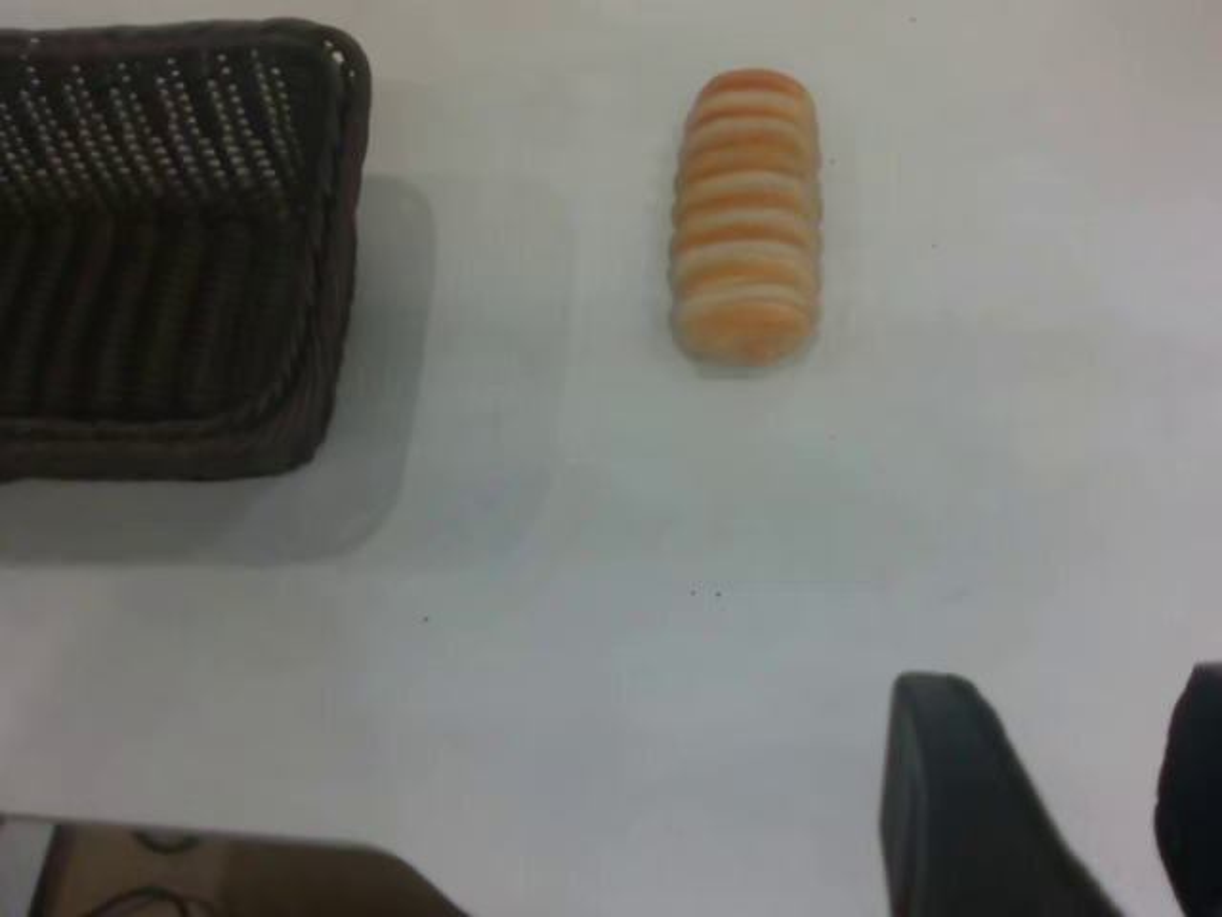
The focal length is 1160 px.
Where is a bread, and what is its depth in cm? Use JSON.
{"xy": [747, 216], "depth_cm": 47.1}
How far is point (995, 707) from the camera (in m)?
0.427
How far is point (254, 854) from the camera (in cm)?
43.2
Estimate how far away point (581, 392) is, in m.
0.508
